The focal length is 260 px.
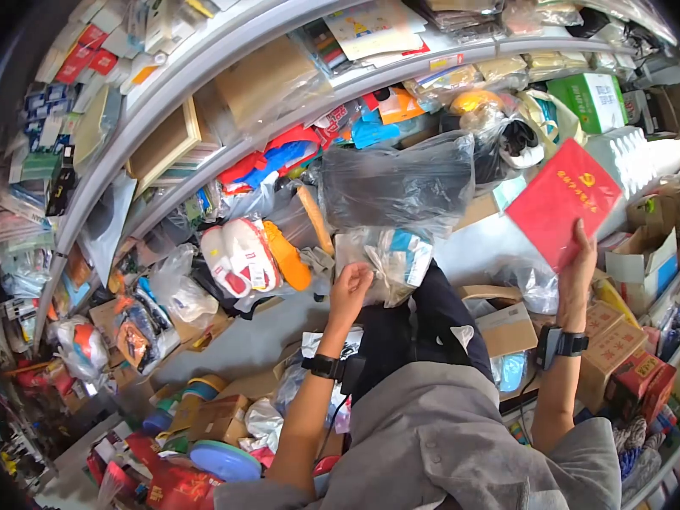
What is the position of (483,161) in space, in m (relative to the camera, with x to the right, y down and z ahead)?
(0.429, -0.284, 0.662)

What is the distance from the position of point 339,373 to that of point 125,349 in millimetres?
899

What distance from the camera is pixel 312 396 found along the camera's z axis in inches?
14.66

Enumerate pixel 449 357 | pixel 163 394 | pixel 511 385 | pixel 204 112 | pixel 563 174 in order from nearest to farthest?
pixel 563 174 → pixel 449 357 → pixel 204 112 → pixel 511 385 → pixel 163 394

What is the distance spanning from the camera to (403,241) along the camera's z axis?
79.0cm

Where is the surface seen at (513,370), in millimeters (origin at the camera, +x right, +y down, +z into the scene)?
(604, 400, 699)

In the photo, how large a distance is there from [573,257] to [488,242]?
0.943 metres

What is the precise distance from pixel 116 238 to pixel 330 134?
0.635 meters

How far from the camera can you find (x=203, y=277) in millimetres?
819

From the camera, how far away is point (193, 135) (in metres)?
0.383

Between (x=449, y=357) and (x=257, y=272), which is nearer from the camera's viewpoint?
(x=449, y=357)

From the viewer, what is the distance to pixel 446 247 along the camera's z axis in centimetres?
123.6

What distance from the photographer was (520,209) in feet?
1.146

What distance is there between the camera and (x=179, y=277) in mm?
752

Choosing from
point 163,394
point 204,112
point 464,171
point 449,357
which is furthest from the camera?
point 163,394

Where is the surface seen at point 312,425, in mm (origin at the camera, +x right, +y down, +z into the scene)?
(-45, 267, 346)

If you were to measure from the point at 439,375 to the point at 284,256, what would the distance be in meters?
0.602

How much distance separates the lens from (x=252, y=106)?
0.412 meters

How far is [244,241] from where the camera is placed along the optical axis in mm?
734

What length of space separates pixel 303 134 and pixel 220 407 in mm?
1310

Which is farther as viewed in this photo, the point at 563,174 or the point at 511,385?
the point at 511,385

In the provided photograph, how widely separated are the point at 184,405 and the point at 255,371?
575 mm

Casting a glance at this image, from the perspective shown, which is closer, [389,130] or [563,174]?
[563,174]
